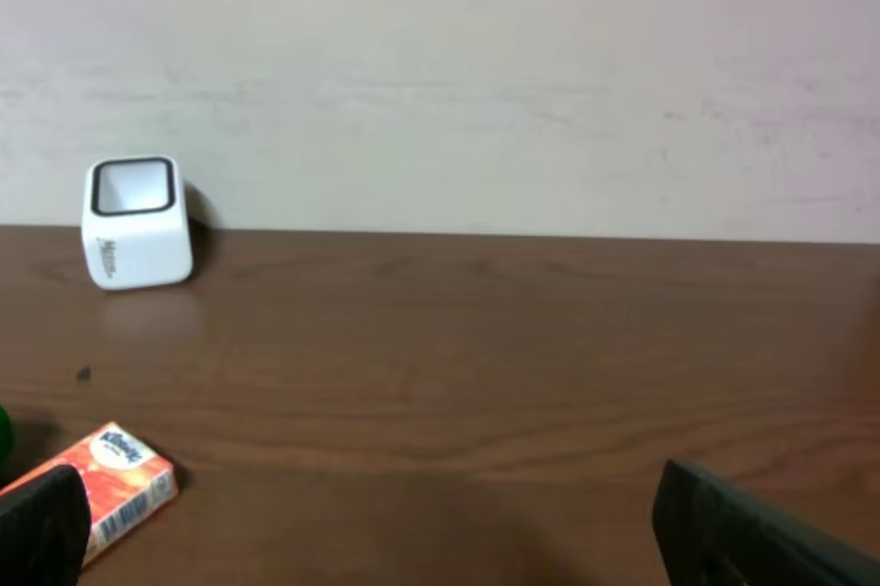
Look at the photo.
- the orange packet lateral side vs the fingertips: Left
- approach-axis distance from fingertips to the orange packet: 0.15 m
